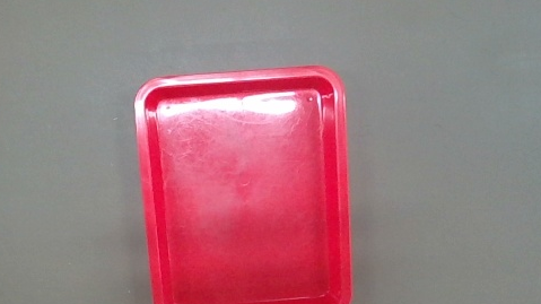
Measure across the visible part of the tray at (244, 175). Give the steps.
Actual size ≈ 25.9 cm
Edge pixels: (145, 206), (347, 191)
Size in pixels = √((347 - 145)² + (206 - 191)²) = 203 px
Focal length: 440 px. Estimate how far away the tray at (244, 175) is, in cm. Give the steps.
Distance from the camera = focal length · actual size / size in pixels = 440 · 25.9 / 203 = 56.1 cm
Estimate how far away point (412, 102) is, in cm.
57.5
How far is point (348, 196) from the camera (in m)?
0.563
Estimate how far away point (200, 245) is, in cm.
59.6
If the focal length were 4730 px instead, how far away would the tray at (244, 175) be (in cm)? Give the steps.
Distance from the camera = focal length · actual size / size in pixels = 4730 · 25.9 / 203 = 603.5 cm
